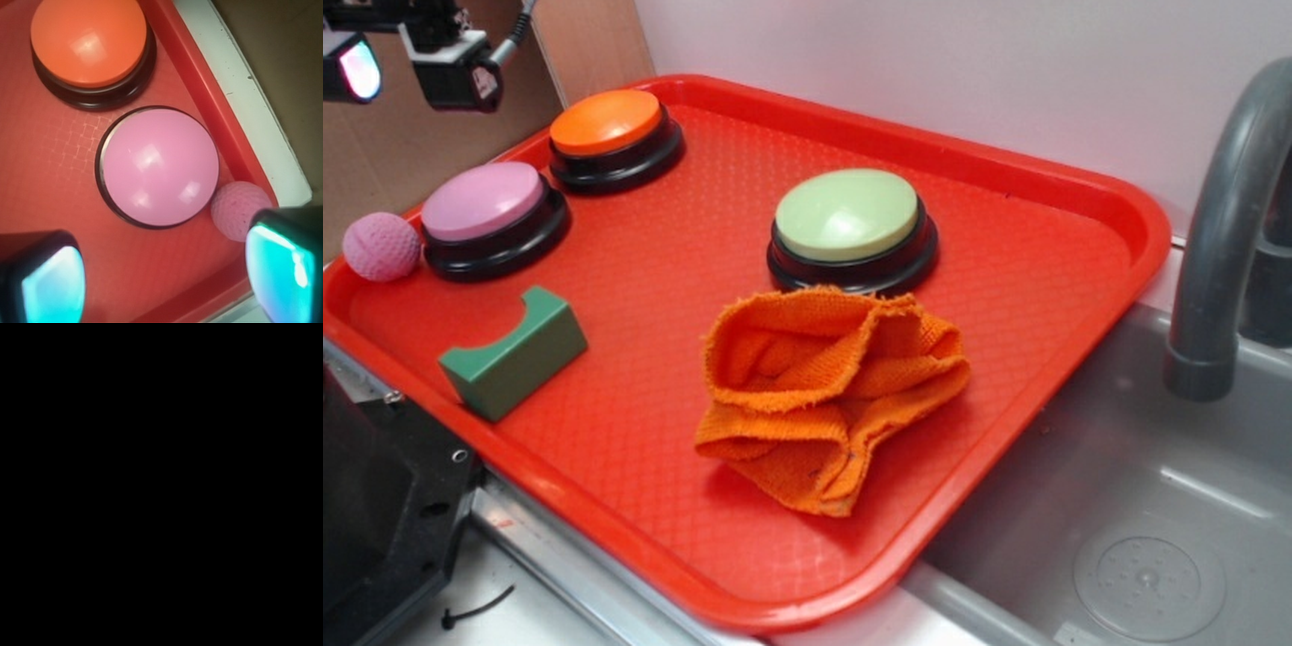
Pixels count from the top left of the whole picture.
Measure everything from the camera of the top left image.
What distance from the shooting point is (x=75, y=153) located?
0.529 feet

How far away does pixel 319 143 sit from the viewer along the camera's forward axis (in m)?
0.155

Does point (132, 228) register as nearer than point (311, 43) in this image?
No

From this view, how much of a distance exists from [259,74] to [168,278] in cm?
17.8

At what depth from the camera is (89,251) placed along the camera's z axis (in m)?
0.161

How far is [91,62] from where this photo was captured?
13.4 cm

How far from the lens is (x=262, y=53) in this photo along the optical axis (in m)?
0.164

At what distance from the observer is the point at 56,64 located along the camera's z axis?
0.133m

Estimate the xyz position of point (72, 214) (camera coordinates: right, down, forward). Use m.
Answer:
(-0.065, 0.039, 0.160)

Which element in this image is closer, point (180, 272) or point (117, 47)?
point (117, 47)

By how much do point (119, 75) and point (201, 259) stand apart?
14.5 cm

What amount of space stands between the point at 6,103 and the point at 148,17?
0.124 metres

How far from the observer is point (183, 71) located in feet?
0.547

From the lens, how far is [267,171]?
0.181m

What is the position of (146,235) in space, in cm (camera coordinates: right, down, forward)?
(-1.1, 5.5, 16.6)

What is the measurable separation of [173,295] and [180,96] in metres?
0.153

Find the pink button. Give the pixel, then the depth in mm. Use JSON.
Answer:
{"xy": [158, 167], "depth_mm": 130}
